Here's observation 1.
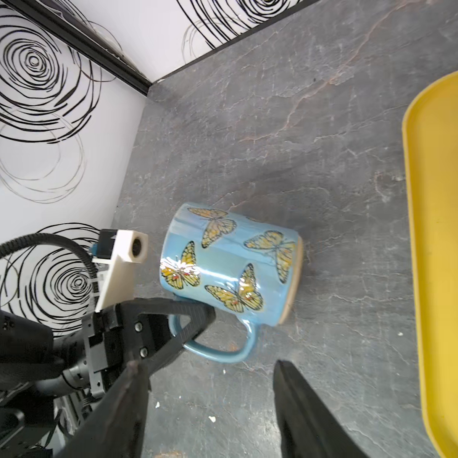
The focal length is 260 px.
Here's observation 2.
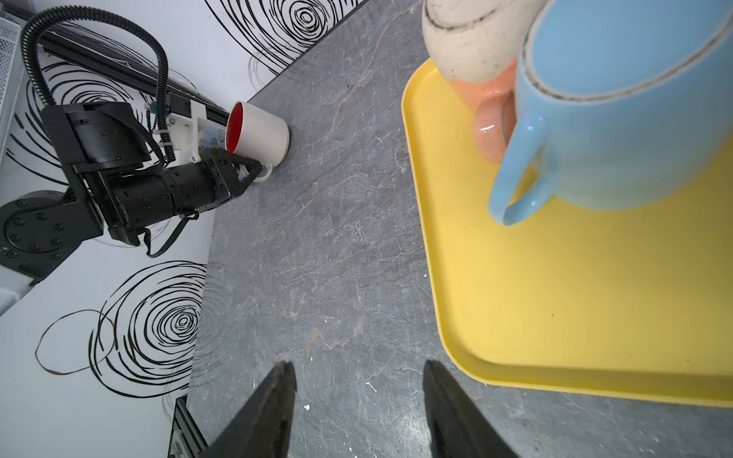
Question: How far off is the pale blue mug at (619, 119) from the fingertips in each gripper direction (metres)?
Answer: Right by 0.092 m / up by 0.079 m / forward by 0.032 m.

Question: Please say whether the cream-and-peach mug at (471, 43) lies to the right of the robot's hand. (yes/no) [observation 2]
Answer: Yes.

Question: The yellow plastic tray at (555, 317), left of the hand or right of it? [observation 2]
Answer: Right.

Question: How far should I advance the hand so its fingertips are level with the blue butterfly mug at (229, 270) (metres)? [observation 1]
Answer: 0.099 m.

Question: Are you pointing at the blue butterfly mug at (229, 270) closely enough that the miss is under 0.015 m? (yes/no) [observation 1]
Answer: No.

